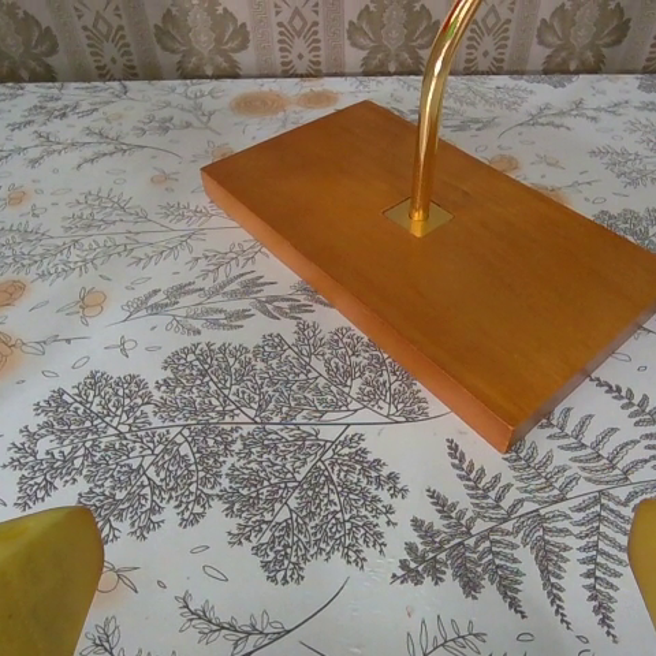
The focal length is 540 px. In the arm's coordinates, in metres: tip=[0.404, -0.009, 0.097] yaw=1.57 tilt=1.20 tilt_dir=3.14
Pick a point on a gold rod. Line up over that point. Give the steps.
Gold rod: at (431, 110)
Where the gripper would land: (367, 648)
Gap right in the picture ≈ 0.030 m
Gap up in the picture ≈ 0.174 m
Picture right, in the arm's axes = (cos(yaw), sin(yaw)) = (cos(1.57), sin(1.57)) = (0.001, 1.000)
Picture up, in the arm's axes = (-sin(yaw), cos(yaw)) = (-1.000, 0.001)
Move = gap right × picture right + gap up × picture up = 0.030 × (0.001, 1.000) + 0.174 × (-1.000, 0.001) = (-0.174, 0.030) m
Target = tip + move = (0.404, -0.009) + (-0.174, 0.030) = (0.230, 0.021) m
Length of the move = √((-0.174)² + 0.030²) = 0.177 m
Lined up before moving (within 0.02 m)? 0.177 ≥ 0.02, so no
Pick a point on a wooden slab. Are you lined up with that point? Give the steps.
Wooden slab: at (450, 260)
Where the gripper would land: (367, 648)
Gap right in the picture ≈ 0.041 m
Gap up in the picture ≈ 0.148 m
Picture right, in the arm's axes = (cos(yaw), sin(yaw)) = (cos(1.57), sin(1.57)) = (0.001, 1.000)
Picture up, in the arm's axes = (-sin(yaw), cos(yaw)) = (-1.000, 0.001)
Move = gap right × picture right + gap up × picture up = 0.041 × (0.001, 1.000) + 0.148 × (-1.000, 0.001) = (-0.148, 0.041) m
Target = tip + move = (0.404, -0.009) + (-0.148, 0.041) = (0.256, 0.032) m
Length of the move = √((-0.148)² + 0.041²) = 0.154 m
Lined up (within 0.02 m)? 0.154 ≥ 0.02, so no
